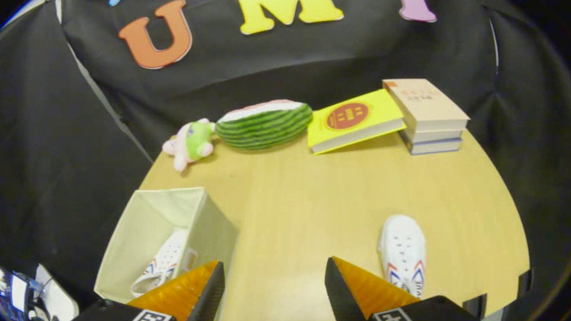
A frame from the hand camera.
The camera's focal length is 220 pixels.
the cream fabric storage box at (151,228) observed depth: 428mm
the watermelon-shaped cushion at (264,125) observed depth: 591mm
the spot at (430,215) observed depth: 381mm
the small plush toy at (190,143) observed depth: 653mm
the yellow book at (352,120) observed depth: 576mm
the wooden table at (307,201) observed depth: 491mm
